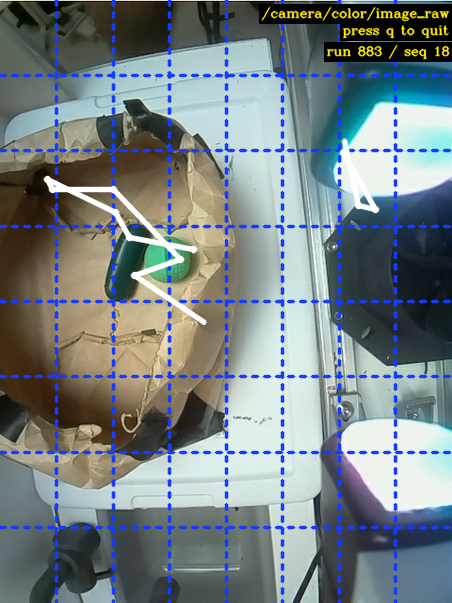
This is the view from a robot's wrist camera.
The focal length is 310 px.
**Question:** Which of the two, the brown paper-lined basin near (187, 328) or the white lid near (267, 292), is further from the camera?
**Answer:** the white lid

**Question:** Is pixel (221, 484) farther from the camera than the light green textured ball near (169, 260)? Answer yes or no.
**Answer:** yes

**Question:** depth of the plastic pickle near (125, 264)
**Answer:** about 0.279 meters

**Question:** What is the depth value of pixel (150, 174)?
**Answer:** about 0.282 meters

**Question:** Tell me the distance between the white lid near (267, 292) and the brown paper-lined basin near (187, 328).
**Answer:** about 0.126 meters

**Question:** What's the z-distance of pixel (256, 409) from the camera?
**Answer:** about 0.299 meters

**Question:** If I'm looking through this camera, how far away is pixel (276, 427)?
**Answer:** about 0.298 meters

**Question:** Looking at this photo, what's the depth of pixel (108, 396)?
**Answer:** about 0.299 meters

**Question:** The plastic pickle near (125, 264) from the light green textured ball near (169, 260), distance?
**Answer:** about 0.047 meters

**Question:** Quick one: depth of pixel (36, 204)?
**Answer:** about 0.294 meters

